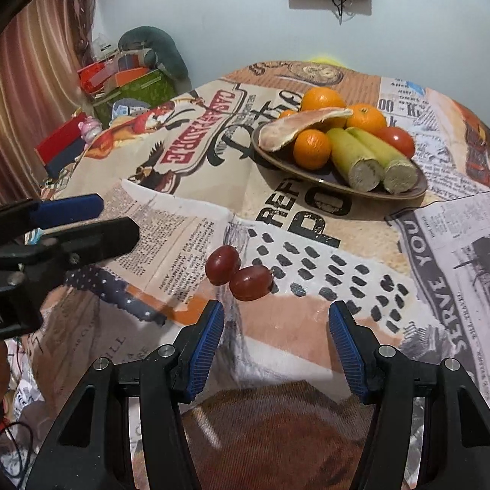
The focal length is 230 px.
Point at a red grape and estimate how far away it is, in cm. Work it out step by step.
Pixel: (224, 262)
Edges: (209, 280), (235, 249)
Size in pixels = √((235 - 209)² + (280 - 249)²) = 40 px
Actual size ≈ 2.8 cm
Distance = focal length × actual size / size in pixels = 230 × 2.8 / 40 = 16.1 cm
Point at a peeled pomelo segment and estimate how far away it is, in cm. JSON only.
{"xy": [278, 133], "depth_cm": 19.0}
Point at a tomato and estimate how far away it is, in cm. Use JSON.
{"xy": [395, 137], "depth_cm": 21.4}
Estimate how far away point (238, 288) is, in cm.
14.6
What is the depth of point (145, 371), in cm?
6.2
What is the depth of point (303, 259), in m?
0.165
